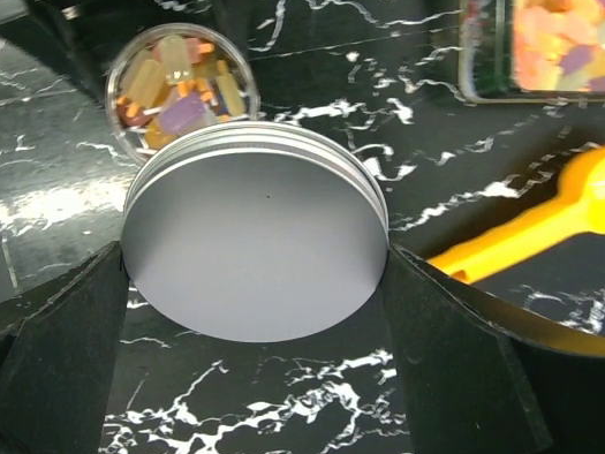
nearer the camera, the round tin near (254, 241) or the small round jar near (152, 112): the round tin
